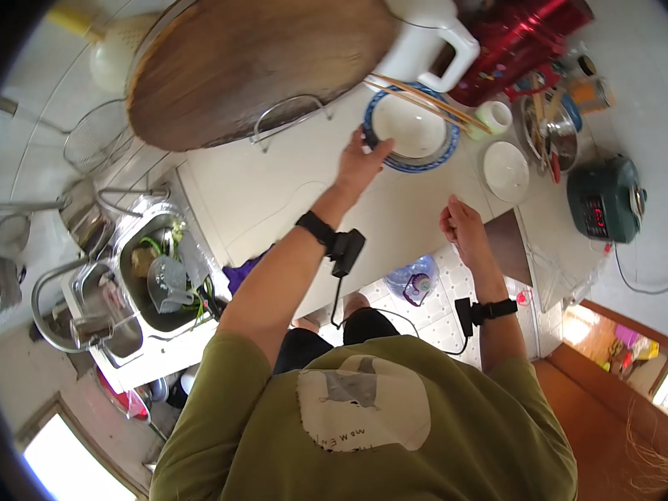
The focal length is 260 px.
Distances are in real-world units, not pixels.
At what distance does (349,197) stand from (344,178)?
28 millimetres

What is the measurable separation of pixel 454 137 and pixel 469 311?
1.096 ft

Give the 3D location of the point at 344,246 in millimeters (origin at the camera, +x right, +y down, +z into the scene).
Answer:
(15, -6, 358)

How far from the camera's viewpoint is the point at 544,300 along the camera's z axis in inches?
22.25

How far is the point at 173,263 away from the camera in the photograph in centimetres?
63.5

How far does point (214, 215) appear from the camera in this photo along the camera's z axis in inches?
21.53

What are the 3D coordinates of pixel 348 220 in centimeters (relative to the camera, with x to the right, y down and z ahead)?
(3.0, -6.1, 52.8)

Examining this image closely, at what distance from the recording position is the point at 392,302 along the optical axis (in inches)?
54.82

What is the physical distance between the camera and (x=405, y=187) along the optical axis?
0.529 meters

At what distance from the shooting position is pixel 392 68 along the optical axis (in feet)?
1.248

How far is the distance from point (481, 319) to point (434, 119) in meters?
0.383

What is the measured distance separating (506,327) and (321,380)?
30.5 centimetres

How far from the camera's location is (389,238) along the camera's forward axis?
1.788ft

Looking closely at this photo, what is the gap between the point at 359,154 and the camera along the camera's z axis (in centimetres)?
38.3

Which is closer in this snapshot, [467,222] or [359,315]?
[467,222]

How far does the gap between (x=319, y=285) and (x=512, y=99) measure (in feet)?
1.929

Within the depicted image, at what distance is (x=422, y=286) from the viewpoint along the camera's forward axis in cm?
92.8

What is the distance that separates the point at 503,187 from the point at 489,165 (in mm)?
69

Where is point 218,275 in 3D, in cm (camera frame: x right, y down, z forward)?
(-28.3, 6.0, 57.7)
